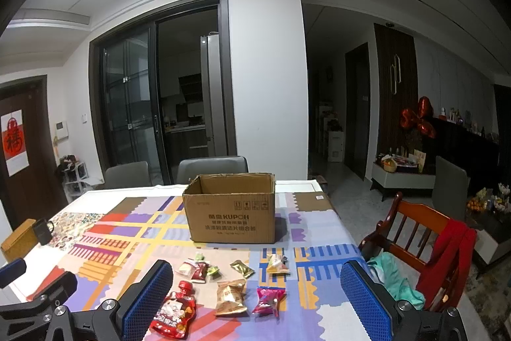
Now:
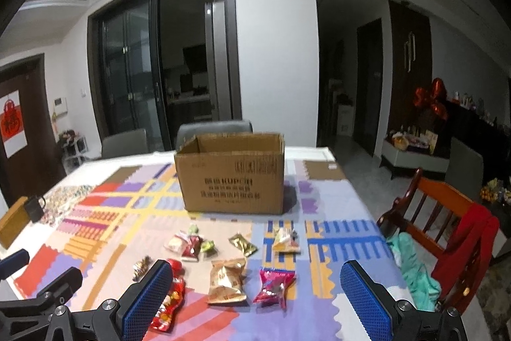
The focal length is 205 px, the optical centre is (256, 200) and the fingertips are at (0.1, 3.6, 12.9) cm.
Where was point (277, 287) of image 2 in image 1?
[271, 301]
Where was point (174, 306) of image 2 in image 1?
[188, 318]
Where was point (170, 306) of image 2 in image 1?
[184, 318]
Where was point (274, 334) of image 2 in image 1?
[270, 338]
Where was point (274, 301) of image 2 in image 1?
[269, 312]
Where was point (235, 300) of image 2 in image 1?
[238, 311]
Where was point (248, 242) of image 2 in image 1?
[246, 267]
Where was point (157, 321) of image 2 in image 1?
[174, 330]
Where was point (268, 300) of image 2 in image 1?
[264, 310]
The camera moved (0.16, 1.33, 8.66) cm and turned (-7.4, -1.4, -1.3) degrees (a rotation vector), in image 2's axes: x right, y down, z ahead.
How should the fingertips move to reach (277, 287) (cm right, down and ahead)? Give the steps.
In image 1: (271, 301)
Lens distortion: too large to triangulate
Estimated depth: about 28.0 cm
Right of the camera: about 3.0 cm
Down from the camera: about 12.8 cm
From the fingertips = (right, down, depth) - fingertips = (3.0, 12.8, 28.0) - (0.1, 3.6, 12.9) = (2.9, 9.2, 15.1) cm
Between the fingers? no
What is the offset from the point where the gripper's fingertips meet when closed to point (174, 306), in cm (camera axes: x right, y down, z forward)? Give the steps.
In image 1: (188, 318)
Lens distortion: too large to triangulate
Estimated depth: about 26.7 cm
Right of the camera: about -12.7 cm
Down from the camera: about 16.3 cm
From the fingertips = (right, down, depth) - fingertips = (-12.7, 16.3, 26.7) - (0.1, 3.6, 12.9) = (-12.8, 12.7, 13.8) cm
Between the fingers? no
